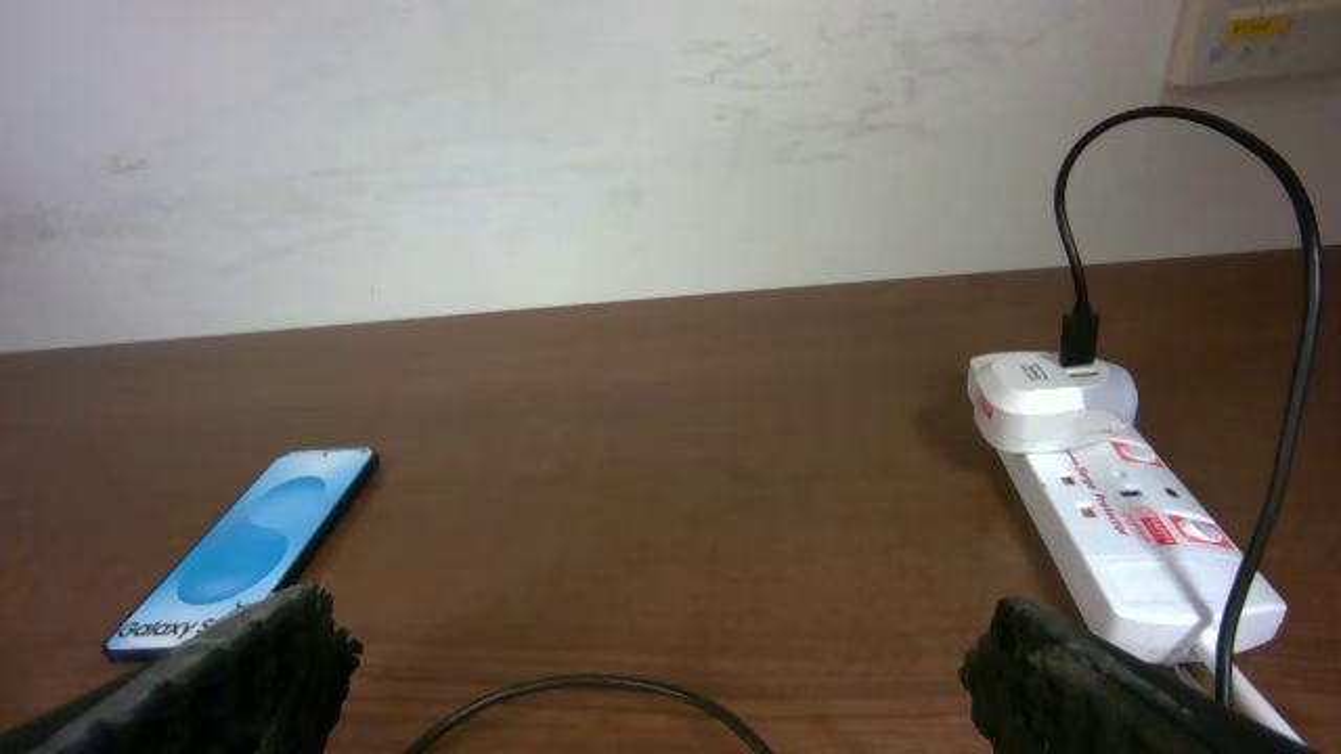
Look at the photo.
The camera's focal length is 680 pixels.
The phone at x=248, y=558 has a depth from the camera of 367 mm.
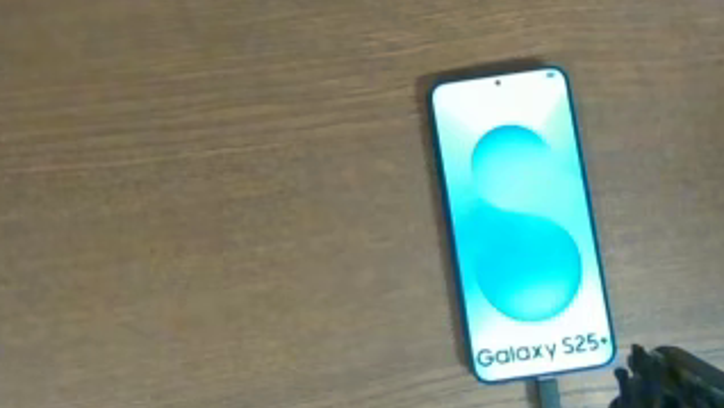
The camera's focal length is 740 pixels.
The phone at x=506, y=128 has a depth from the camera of 394 mm.
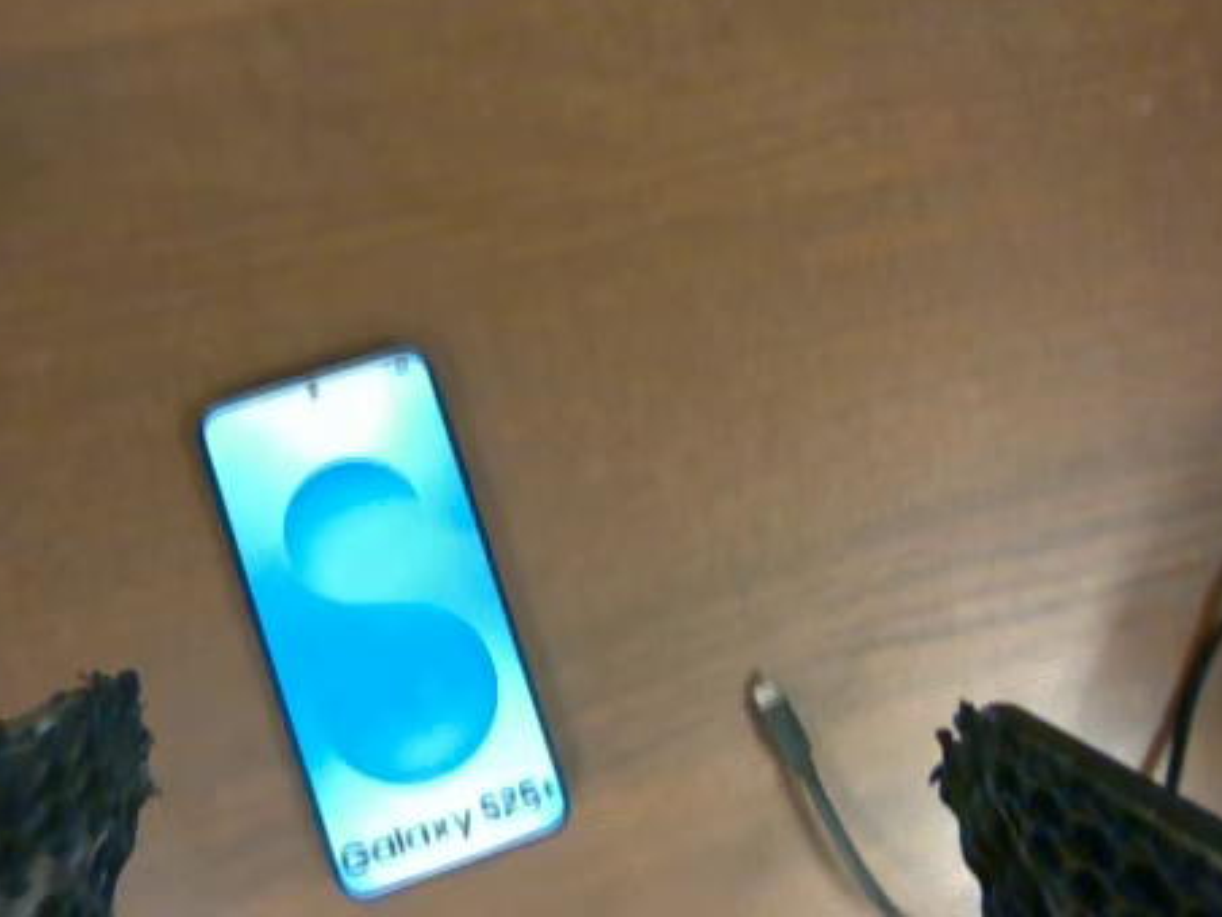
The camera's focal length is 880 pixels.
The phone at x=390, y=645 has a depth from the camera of 276 mm.
